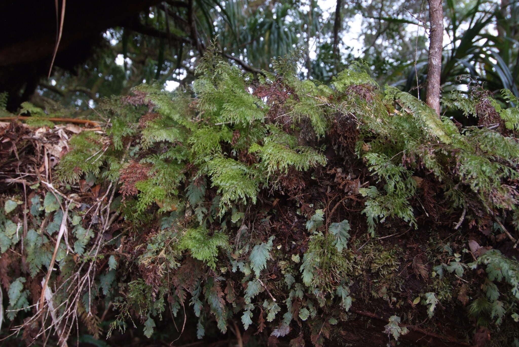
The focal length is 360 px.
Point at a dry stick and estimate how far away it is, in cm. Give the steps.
Position in the image: (415, 329)
Opposite edges: (353, 310), (471, 345)
Size in pixels = sqrt((471 - 353)^2 + (345 - 310)^2) = 123 px
True size: about 15.2 cm
Depth = focal length * true size / size in pixels = 360 * 15.2 / 123 = 44.5 cm
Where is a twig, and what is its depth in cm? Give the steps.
Position in the image: (54, 254)
Opposite edges: (39, 309), (69, 204)
Size in pixels = sqrt((69 - 39)^2 + (309 - 204)^2) = 109 px
True size: about 17.7 cm
Depth = focal length * true size / size in pixels = 360 * 17.7 / 109 = 58.5 cm
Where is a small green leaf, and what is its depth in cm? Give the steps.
Position in the image: (260, 255)
Opposite edges: (256, 276), (271, 236)
Size in pixels = sqrt((271 - 256)^2 + (276 - 236)^2) = 43 px
True size: about 5.7 cm
Depth = focal length * true size / size in pixels = 360 * 5.7 / 43 = 47.7 cm
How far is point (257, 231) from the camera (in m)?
0.49
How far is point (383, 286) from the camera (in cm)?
45.1
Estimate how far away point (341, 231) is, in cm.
46.2
